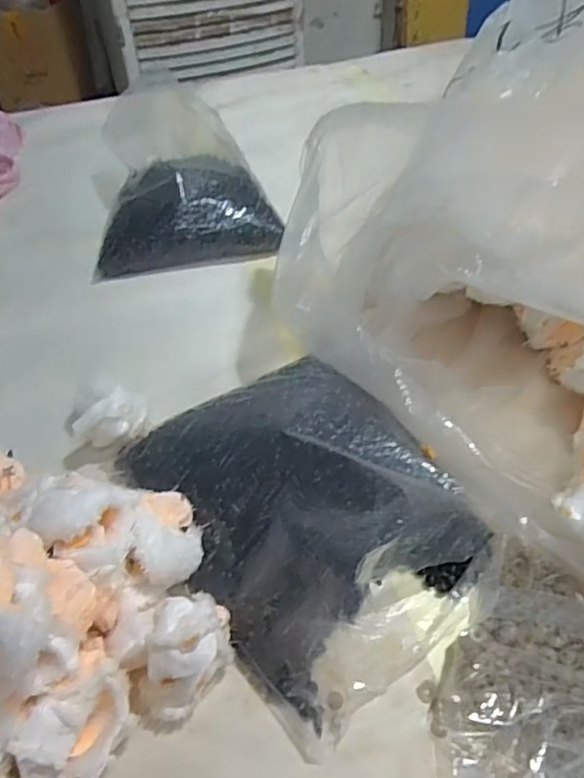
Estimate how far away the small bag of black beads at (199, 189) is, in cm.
64.3
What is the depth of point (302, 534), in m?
0.348
